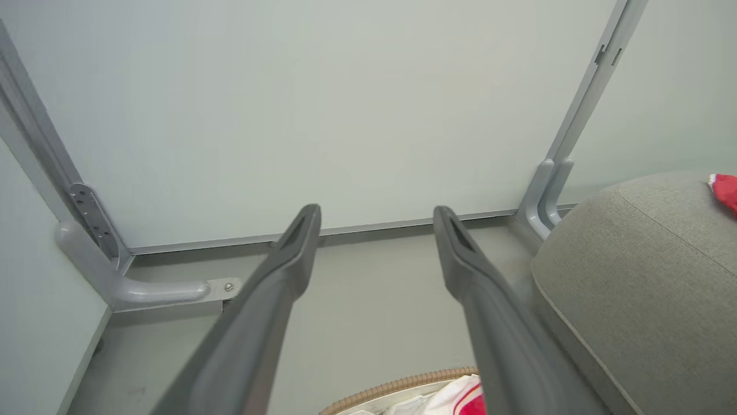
Next, the distance between the surface at 413,253 and the seat seen at 645,288.
=> About 0.438 m.
Tell me the distance from the viewpoint to the surface at 467,371.
=> About 0.354 m.
Tell me the distance from the camera to the seat seen at 645,288.
=> About 0.347 m.
Which would the camera see as farther away: the surface at 73,56 or the surface at 105,153?
=> The surface at 105,153.
I'm checking: the surface at 413,253 further than 0.5 m from the camera? (yes/no)
=> Yes.
For this image, determine the depth of the surface at 254,37.
=> About 0.391 m.
Depth reading at the surface at 85,329?
=> About 0.382 m.
Camera-to-surface at 105,241 range?
=> About 0.497 m.
